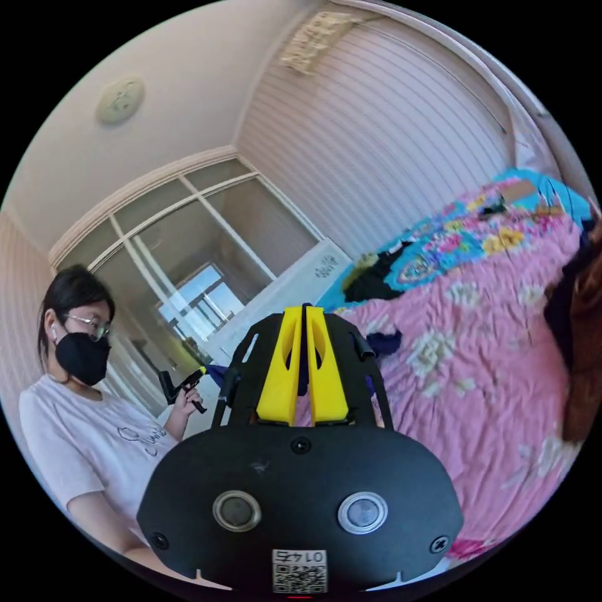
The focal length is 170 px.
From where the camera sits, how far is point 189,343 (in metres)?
1.41

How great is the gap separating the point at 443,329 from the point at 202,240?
2060 millimetres

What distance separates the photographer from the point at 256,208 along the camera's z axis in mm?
2057

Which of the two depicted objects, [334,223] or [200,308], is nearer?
[200,308]

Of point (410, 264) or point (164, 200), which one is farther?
point (164, 200)

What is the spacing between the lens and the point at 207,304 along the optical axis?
5.105 ft

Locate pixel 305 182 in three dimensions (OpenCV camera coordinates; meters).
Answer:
(0.054, -1.550, 1.875)

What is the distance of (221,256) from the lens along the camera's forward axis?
171.7cm

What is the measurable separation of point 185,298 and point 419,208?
2471 mm

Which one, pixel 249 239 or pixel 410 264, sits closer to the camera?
pixel 410 264

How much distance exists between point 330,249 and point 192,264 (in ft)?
5.43

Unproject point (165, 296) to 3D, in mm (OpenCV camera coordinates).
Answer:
(-1209, -91, 1291)

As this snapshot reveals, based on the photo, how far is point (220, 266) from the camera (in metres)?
1.70

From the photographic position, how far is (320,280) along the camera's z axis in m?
2.01

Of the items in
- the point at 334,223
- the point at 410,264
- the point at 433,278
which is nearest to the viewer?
the point at 433,278

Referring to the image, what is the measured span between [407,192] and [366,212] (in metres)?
0.53

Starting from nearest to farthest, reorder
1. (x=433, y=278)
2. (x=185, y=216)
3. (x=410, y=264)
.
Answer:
(x=433, y=278)
(x=410, y=264)
(x=185, y=216)

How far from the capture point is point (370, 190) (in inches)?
60.76

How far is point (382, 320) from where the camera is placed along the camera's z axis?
2.607 ft

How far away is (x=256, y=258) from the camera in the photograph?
5.948 ft

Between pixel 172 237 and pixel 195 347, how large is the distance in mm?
1131

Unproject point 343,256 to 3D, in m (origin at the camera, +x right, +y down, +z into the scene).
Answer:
(0.574, -0.671, 2.272)

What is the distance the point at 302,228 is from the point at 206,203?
1.31 metres
